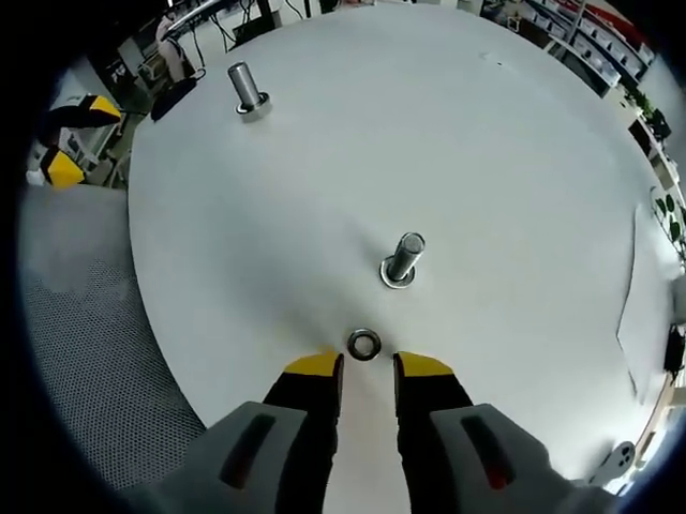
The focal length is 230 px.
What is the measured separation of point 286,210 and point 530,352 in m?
0.20

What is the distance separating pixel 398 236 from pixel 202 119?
291mm

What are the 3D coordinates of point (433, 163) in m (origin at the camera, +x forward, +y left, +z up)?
(0.159, -0.058, 0.072)

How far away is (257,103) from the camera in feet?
0.57

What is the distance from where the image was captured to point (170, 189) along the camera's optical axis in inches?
6.73

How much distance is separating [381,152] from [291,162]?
7.2cm

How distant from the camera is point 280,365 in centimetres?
12.3

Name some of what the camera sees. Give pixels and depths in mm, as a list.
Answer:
- white table [482, 171]: 156 mm
- small metal washer [363, 344]: 125 mm
- thicker stud [248, 88]: 152 mm
- short threaded stud [404, 257]: 87 mm

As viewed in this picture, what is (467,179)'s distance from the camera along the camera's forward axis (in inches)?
6.08

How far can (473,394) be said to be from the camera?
0.11 meters

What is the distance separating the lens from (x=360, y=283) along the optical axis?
136mm

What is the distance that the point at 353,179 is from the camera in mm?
157

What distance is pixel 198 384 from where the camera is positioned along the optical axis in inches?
4.65

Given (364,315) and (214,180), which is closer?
(364,315)

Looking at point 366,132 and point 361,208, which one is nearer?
point 361,208

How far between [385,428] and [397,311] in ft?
0.25

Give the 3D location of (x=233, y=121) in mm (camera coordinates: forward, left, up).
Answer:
(191, 140, 149)
